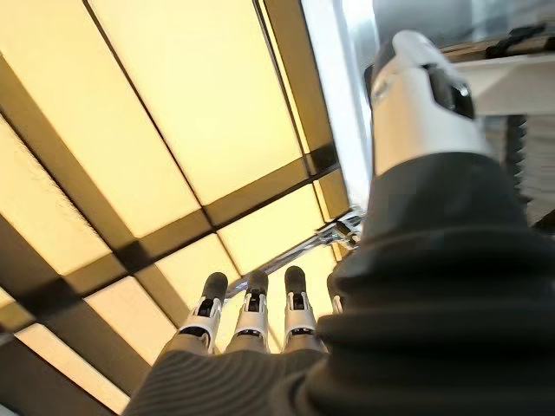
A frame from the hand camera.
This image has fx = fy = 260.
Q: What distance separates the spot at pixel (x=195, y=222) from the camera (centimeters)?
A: Around 51.1 cm.
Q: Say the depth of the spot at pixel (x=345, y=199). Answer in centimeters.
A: Around 57.5 cm.
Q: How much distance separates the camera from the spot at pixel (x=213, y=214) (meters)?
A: Around 0.511 m.
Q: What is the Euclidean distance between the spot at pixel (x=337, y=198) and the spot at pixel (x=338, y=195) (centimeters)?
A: Around 0.6 cm.
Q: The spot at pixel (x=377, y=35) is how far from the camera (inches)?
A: Around 13.2 in.
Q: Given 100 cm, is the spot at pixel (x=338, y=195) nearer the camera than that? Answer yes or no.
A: Yes.
